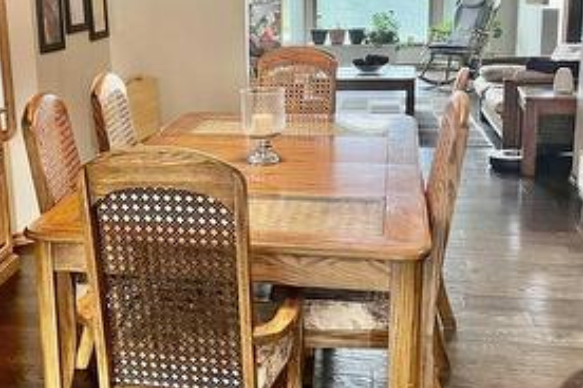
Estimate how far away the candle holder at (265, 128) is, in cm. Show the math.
Edges: (262, 86), (265, 165)
Physical span ≈ 26.3 cm
Span in pixels = √((265 − 262)² + (165 − 86)²) = 79 px
Focal length ≈ 770 px
Distance from the camera = focal length × physical span ÷ span in pixels = 770 × 26.3 ÷ 79 = 256.3 cm
